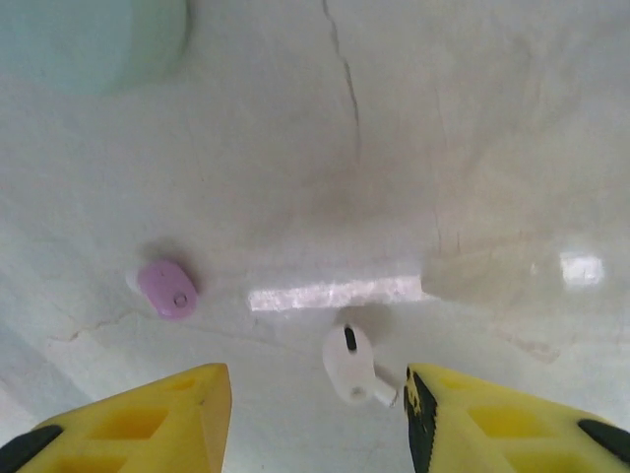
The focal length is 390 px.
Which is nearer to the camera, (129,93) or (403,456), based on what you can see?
(129,93)

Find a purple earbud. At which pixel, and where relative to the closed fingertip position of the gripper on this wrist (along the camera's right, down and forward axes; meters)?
(168, 288), offset (-0.048, -0.019, 0.033)

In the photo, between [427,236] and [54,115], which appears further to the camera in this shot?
[54,115]

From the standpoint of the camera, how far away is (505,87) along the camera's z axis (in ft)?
0.268

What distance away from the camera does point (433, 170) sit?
0.308 feet

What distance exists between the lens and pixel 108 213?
0.445 ft

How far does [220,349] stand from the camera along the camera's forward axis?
147 millimetres

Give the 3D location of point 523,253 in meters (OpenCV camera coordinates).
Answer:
(0.053, 0.004, 0.095)

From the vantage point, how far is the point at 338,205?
106 mm

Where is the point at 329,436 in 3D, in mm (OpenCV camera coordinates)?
(7, 77, 149)

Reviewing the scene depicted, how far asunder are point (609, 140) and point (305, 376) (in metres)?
0.112

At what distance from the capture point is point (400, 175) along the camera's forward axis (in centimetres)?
9.7

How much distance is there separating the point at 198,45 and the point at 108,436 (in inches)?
3.56

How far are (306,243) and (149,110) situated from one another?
0.060 m

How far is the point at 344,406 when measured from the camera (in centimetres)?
13.9

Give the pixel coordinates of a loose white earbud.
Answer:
(349, 366)

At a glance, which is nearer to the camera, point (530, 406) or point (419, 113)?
point (530, 406)

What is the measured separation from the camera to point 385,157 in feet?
0.315

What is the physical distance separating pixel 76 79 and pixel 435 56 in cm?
7.9
